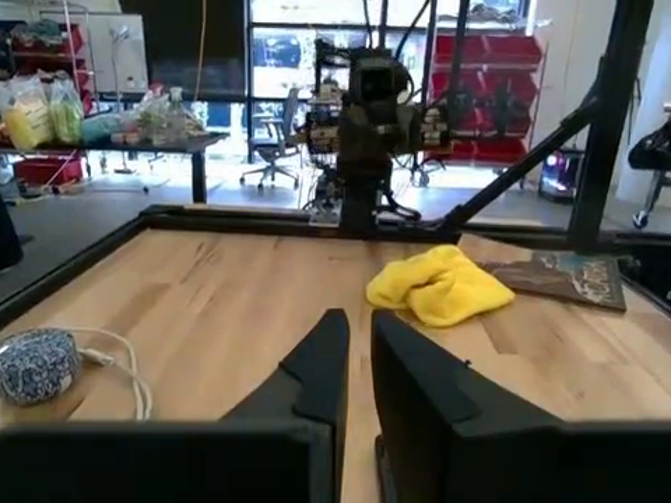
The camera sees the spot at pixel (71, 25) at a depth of 4.4 m.
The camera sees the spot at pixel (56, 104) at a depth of 2.2 m.
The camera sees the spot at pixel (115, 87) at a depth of 4.6 m.
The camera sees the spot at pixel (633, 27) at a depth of 0.6 m.
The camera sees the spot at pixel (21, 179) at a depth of 4.1 m.
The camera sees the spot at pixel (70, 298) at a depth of 0.5 m.
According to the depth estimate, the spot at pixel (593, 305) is 0.5 m from the camera.
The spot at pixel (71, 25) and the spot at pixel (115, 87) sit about 0.7 m from each other.
